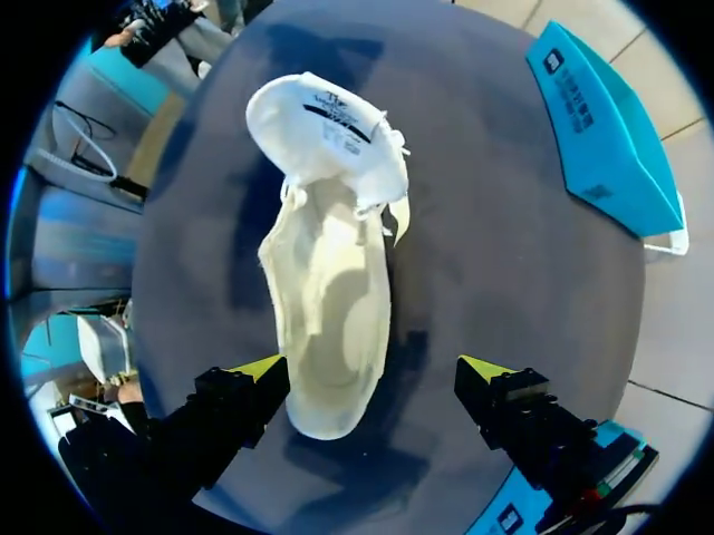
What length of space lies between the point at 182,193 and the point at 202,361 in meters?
0.227

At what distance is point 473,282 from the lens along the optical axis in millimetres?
234

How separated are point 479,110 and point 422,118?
0.093 m

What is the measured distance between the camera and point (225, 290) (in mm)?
228

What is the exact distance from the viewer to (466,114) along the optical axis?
24.3 cm

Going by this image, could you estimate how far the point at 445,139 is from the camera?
24.0 centimetres

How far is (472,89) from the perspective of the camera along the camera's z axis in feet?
0.805

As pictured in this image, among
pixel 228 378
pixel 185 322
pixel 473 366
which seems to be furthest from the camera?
pixel 185 322

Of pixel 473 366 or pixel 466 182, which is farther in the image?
pixel 466 182

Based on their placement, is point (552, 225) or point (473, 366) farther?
point (552, 225)

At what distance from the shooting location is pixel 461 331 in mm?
232

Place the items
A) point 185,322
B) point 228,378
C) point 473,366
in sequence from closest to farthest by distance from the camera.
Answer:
point 228,378 < point 473,366 < point 185,322

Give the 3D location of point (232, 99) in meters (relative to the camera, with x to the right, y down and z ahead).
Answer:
(-0.216, -0.269, 0.237)

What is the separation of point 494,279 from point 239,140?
35.8cm

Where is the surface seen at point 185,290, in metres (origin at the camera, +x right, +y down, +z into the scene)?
(-0.235, 0.020, 0.226)

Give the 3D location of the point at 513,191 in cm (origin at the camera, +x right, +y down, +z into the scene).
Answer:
(17.4, -10.2, 23.9)

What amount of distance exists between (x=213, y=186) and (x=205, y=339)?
0.190 metres

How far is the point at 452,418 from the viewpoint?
22.8 cm

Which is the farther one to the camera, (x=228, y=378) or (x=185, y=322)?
(x=185, y=322)

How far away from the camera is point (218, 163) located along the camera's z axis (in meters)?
0.233

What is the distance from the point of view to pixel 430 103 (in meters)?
0.242

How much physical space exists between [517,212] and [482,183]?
0.056 metres

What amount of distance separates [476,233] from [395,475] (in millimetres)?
320
